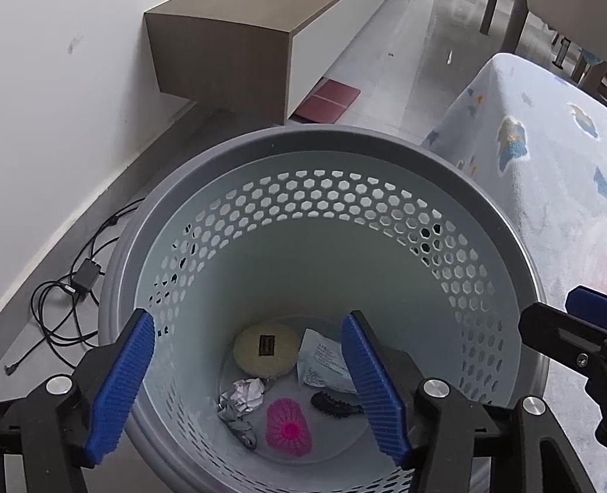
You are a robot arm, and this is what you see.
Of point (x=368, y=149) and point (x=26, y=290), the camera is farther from point (x=26, y=290).
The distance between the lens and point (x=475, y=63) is 1480 mm.
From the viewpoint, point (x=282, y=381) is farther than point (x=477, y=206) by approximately 155 mm.
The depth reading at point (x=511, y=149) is 315 mm.
